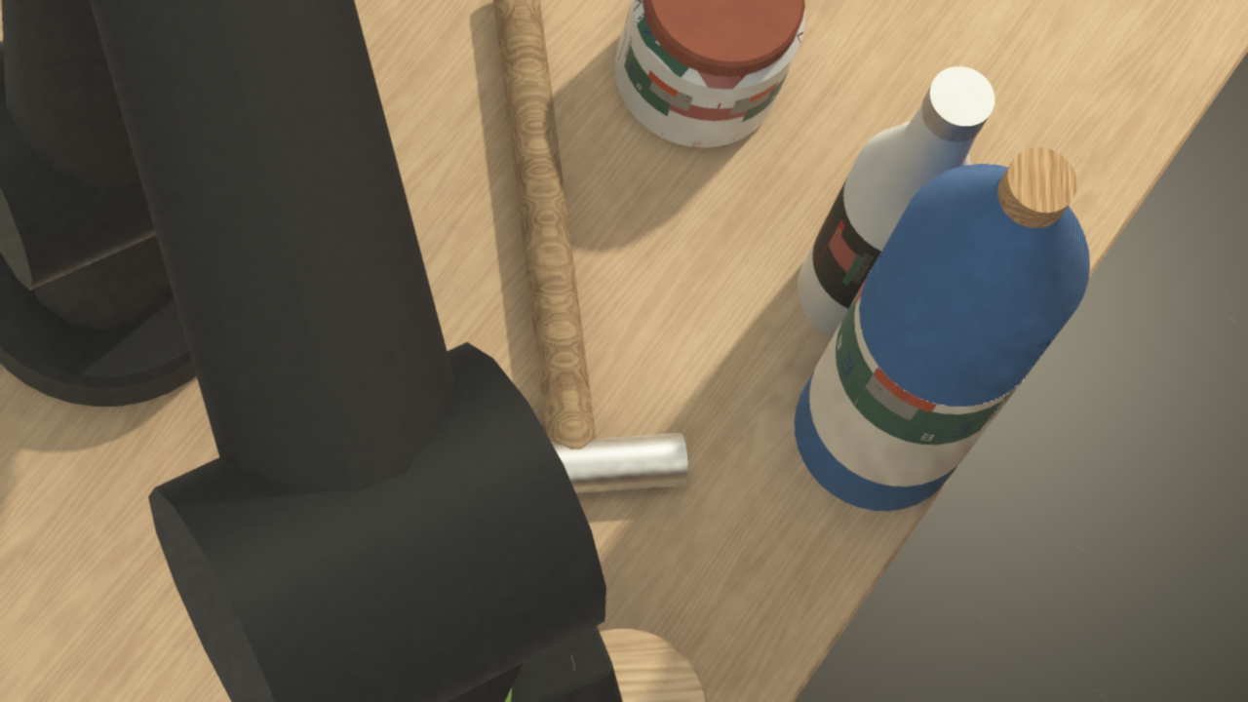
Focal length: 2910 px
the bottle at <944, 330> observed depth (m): 1.28
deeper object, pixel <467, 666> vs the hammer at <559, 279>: hammer at <559, 279>
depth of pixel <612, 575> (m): 1.46
